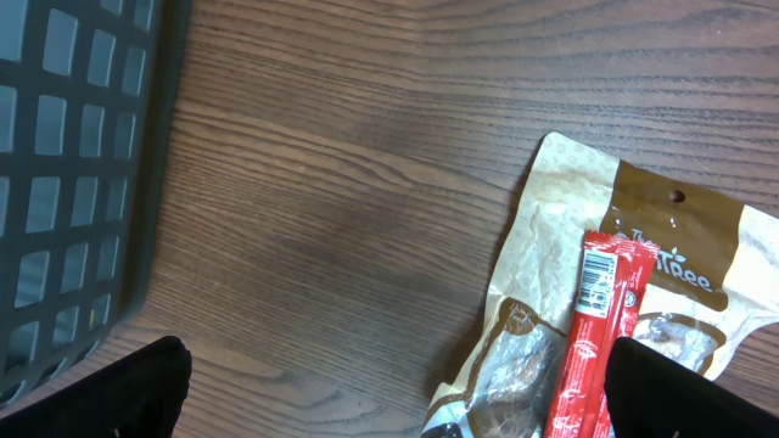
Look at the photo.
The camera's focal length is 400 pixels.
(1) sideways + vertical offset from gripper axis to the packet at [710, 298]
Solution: Shift 6.6 in to the right and 2.1 in down.
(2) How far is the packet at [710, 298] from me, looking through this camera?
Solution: I'd say 8.0 in.
